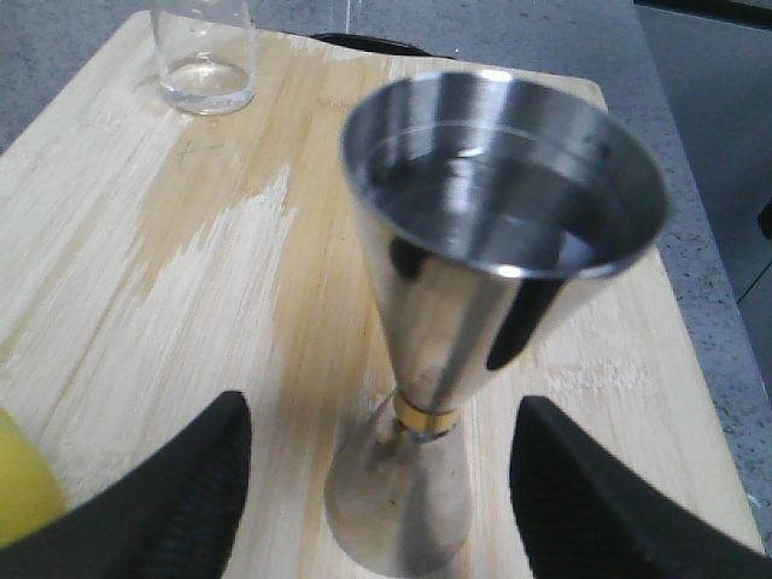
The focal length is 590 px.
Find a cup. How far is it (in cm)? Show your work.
Position in the image: (205, 36)
Edge pixels: (157, 57), (255, 57)
Apparent size = 255 - 157 = 98 px
Actual size: about 4.4 cm
Depth = focal length * actual size / apparent size = 590 * 4.4 / 98 = 26.5 cm
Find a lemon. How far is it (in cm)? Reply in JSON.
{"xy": [30, 493], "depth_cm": 14.1}
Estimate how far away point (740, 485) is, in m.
0.185
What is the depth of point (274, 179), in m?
0.260
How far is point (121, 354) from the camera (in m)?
0.187
